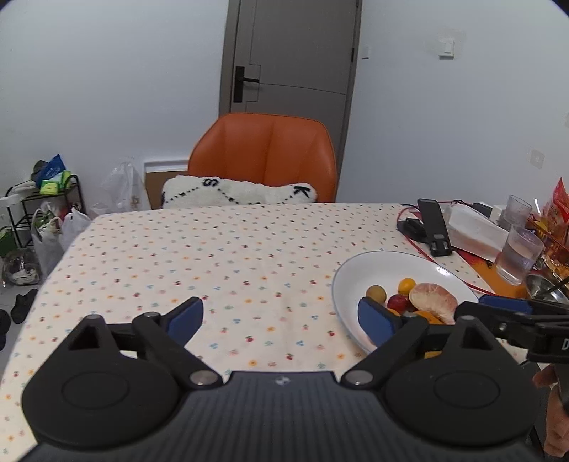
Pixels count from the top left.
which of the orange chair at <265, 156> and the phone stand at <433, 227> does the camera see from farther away The orange chair
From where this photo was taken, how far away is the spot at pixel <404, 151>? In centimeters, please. 121.5 cm
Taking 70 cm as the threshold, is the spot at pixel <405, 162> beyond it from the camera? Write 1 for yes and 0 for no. 1
